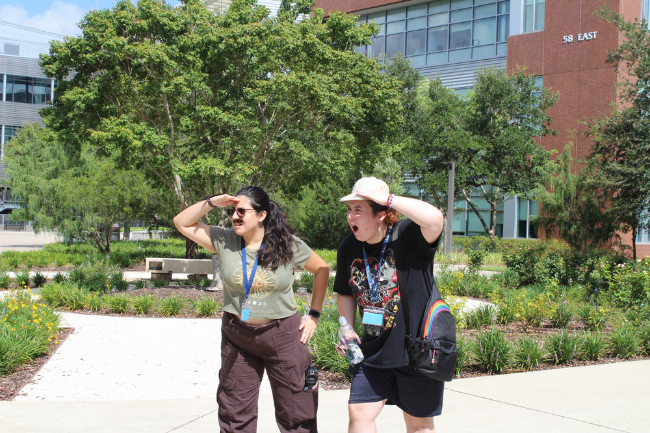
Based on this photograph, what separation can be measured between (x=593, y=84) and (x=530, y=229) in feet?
27.7

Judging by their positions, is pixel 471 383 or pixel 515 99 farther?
pixel 515 99

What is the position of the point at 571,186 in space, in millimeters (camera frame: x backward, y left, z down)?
(-21094, -9227, -1106)

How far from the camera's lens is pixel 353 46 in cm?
1359

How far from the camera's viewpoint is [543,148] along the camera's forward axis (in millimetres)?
28828

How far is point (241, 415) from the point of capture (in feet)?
10.8

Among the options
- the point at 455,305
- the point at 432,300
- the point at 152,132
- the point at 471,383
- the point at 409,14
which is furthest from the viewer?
the point at 409,14

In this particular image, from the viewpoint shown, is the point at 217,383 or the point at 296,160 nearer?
the point at 217,383

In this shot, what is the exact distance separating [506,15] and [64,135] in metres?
28.3

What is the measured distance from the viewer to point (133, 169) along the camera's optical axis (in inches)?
738

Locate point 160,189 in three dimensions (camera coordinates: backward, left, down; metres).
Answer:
(-18.45, 5.37, -0.88)

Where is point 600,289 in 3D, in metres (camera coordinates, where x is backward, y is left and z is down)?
(-10.67, -5.21, 1.38)

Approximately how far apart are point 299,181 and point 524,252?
5672 millimetres

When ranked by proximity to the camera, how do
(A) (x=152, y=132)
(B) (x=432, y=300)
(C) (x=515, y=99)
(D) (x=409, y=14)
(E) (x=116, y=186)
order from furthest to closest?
1. (D) (x=409, y=14)
2. (C) (x=515, y=99)
3. (E) (x=116, y=186)
4. (A) (x=152, y=132)
5. (B) (x=432, y=300)

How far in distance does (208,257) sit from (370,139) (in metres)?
11.2

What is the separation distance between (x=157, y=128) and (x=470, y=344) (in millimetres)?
9231

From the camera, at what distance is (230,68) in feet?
40.3

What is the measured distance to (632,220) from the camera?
20516 millimetres

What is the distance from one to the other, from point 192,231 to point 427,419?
1.76 m

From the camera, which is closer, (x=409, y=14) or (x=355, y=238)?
(x=355, y=238)

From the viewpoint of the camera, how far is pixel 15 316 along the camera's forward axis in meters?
6.99

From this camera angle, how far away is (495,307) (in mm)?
9898

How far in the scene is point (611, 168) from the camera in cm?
1812
